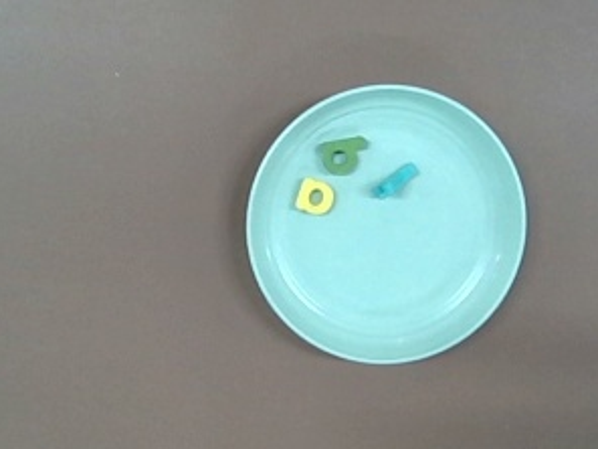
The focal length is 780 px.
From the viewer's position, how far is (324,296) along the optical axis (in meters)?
0.576

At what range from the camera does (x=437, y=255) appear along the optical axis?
1.888ft

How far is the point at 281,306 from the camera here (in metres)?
0.561

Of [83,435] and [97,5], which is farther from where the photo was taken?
[83,435]

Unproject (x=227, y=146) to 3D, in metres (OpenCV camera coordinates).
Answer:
(-0.052, -0.056, 0.569)

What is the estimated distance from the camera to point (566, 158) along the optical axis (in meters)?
0.574

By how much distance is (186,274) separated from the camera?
0.580 m

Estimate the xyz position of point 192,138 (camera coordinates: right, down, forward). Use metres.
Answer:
(-0.076, -0.061, 0.568)

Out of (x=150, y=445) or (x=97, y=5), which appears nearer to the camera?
(x=97, y=5)

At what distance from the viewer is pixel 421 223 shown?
57.3cm

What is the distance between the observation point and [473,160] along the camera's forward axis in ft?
1.838

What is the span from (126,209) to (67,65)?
109 millimetres

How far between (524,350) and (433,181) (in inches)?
5.87

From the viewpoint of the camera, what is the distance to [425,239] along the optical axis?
574mm

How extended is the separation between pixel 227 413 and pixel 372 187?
0.204 m

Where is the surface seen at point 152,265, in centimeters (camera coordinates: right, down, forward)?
(-10.8, 3.1, 57.9)

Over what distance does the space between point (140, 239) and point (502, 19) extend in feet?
1.002

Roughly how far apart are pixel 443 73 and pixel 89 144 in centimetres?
25.9

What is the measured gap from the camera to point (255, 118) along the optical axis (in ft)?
1.861

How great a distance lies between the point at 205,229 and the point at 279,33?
0.493 ft
